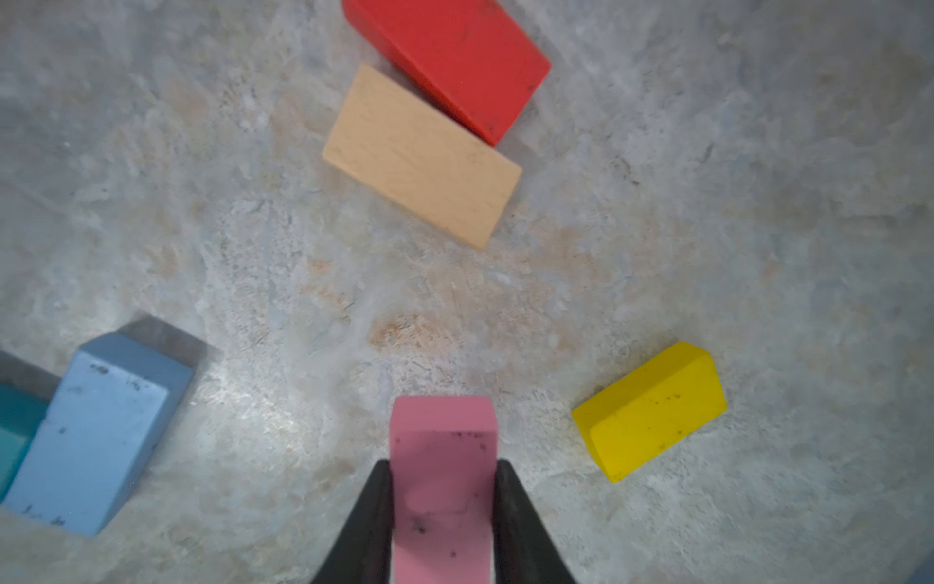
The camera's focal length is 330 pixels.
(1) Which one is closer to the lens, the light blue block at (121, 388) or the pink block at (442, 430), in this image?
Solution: The pink block.
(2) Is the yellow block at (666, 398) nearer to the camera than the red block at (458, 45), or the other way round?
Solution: The red block.
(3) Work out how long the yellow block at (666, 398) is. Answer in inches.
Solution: ~2.5 in.
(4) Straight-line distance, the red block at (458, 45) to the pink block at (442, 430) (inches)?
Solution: ~4.2 in.
